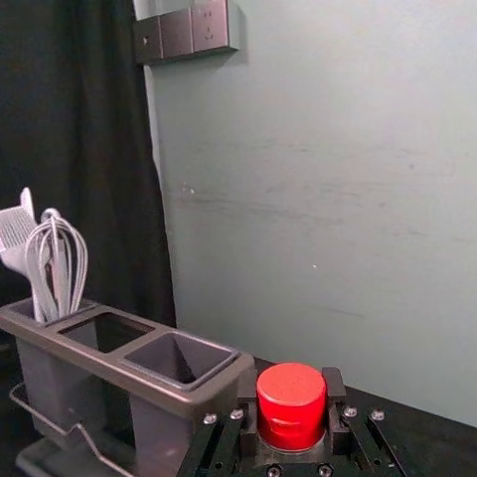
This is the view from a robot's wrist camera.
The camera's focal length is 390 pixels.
Measured across, the red cap comes to 2.5 centimeters.
